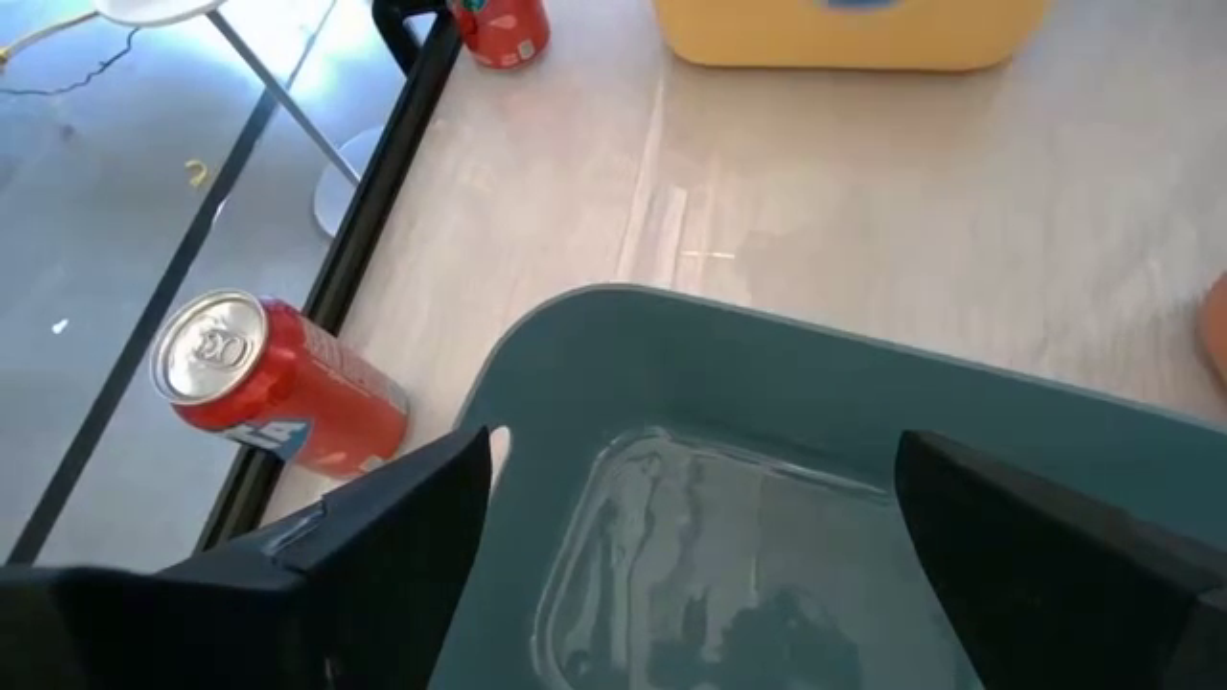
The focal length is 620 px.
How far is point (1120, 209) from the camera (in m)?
0.35
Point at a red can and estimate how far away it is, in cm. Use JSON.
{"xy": [261, 380], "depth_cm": 26.3}
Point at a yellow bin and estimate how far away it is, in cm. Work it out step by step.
Position in the image: (863, 35)
Endpoints: (666, 35), (1026, 35)
Span in pixels = 1026 − 666 = 360 px
Actual span ≈ 22.2 cm
Distance from the camera = focal length × actual span ÷ span in pixels = 620 × 22.2 ÷ 360 = 38.2 cm
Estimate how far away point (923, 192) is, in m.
0.38
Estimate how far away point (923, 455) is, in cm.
9.6
